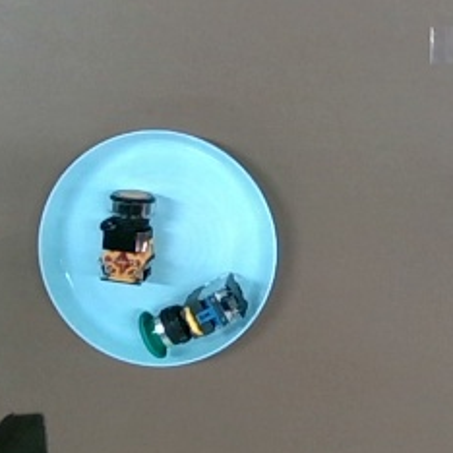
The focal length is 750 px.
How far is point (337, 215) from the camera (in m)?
0.591
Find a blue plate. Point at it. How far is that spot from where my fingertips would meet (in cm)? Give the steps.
Where the fingertips would meet: at (272, 427), depth ~ 16.4 cm
Blue plate: at (211, 221), depth ~ 59.1 cm
Forward = object depth - fingertip depth = 59.1 - 16.4 = 42.7 cm
Right of the fingertips ~ -7.4 cm
Down from the fingertips ~ -0.1 cm
Distance = sqrt(forward**2 + right**2 + down**2) = sqrt(42.7**2 + (-7.4)**2 + (-0.1)**2) = 43.3 cm
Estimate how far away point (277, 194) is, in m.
0.591
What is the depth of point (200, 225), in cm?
59.2
